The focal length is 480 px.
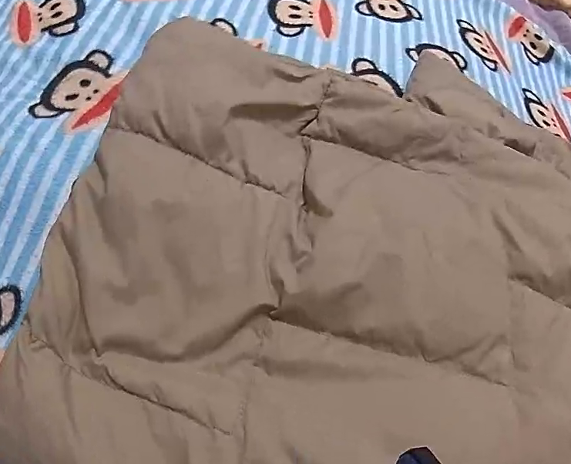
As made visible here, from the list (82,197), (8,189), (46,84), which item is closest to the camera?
(82,197)

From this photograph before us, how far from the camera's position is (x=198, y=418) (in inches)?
6.99

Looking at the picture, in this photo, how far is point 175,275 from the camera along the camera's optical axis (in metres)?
0.20

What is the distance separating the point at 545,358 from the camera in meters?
0.20

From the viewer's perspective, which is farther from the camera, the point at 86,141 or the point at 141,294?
the point at 86,141

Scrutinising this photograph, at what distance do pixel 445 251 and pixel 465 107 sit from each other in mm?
170

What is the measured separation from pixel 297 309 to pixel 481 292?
90 mm

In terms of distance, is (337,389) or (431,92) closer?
(337,389)

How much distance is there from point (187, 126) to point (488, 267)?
0.16 m

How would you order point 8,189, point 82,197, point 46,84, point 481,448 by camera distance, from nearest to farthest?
1. point 481,448
2. point 82,197
3. point 8,189
4. point 46,84

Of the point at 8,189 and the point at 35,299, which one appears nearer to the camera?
the point at 35,299

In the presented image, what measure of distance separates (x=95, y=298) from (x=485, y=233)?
191 mm

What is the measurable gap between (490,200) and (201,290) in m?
0.16

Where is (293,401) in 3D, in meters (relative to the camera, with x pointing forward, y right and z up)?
(0.188, 0.004, -0.069)

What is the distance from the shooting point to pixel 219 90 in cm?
23.7

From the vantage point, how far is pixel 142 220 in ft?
0.66

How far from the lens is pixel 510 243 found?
9.02 inches

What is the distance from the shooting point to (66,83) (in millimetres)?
320

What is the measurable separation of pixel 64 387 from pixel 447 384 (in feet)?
0.54

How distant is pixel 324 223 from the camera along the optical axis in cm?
21.7

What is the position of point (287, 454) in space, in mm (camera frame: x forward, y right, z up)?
(175, 3, -88)

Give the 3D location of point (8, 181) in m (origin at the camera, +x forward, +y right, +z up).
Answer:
(0.262, -0.170, 0.038)

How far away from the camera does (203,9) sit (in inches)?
15.36
